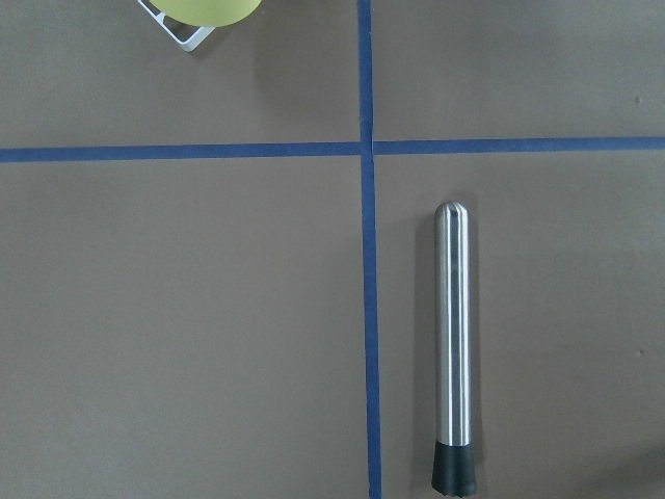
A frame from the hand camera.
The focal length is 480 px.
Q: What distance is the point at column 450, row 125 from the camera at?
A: 35.7 centimeters
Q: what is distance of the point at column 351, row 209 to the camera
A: 35.6 centimeters
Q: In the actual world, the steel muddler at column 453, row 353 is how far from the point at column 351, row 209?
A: 12.7 centimeters
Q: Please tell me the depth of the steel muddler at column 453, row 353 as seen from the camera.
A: 34.6 centimeters
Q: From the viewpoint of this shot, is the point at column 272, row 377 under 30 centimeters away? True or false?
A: false
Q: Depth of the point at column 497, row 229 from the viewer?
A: 36.1 centimeters
